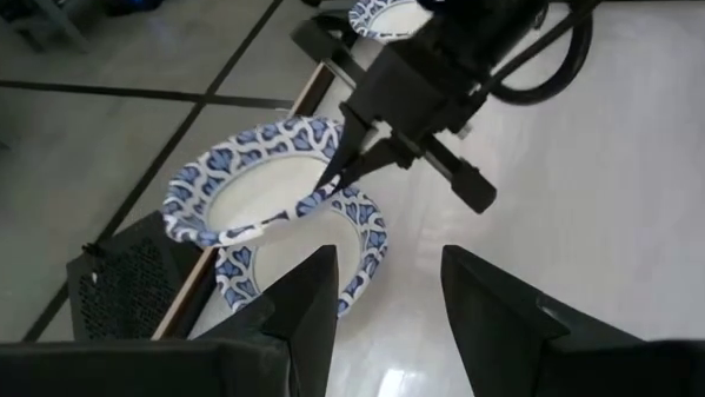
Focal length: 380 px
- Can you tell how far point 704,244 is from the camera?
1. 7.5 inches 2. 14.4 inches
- 2.
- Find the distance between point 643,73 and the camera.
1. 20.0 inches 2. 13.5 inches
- 1.
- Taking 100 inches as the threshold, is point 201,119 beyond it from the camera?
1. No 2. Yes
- 1.
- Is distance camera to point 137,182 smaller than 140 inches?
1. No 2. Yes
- 2.
